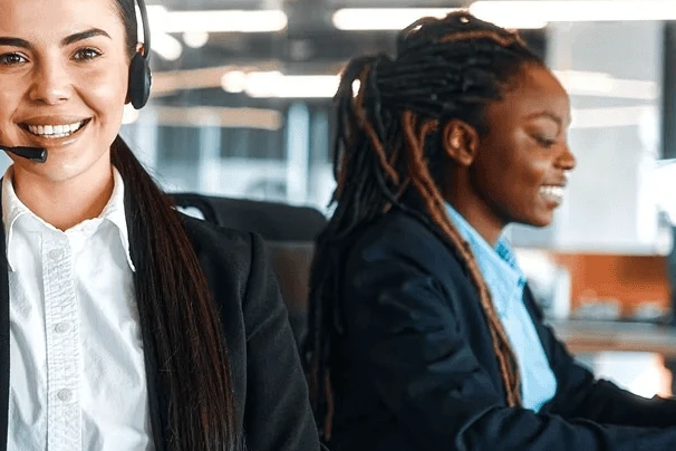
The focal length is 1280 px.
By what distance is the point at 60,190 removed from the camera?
147cm

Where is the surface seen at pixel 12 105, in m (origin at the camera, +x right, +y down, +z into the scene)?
(-0.37, -0.14, 1.46)

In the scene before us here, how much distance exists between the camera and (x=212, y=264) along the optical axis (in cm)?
151

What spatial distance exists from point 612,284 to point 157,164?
5.21 ft

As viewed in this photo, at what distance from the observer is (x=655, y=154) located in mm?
4080

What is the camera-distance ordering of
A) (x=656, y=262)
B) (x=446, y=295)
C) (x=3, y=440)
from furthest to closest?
(x=656, y=262), (x=446, y=295), (x=3, y=440)

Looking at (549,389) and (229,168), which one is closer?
(549,389)

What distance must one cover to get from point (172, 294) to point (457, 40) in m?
0.96

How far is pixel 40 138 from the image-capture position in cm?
145

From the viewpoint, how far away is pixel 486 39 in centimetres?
222

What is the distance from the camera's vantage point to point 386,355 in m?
1.82

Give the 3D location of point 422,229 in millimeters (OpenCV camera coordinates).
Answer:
(128, 6, 1944)

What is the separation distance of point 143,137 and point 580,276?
1539 mm

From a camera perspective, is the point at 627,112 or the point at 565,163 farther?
the point at 627,112

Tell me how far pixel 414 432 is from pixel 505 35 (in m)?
0.80

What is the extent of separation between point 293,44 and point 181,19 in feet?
1.31

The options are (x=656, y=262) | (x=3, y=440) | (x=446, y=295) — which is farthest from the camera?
(x=656, y=262)

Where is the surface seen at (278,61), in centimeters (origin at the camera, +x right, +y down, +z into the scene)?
(-21, -57, 446)

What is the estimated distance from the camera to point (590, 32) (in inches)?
164

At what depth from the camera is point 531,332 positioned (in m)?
2.17

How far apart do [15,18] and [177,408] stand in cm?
48

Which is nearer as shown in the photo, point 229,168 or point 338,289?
point 338,289

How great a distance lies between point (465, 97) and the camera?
7.06 feet
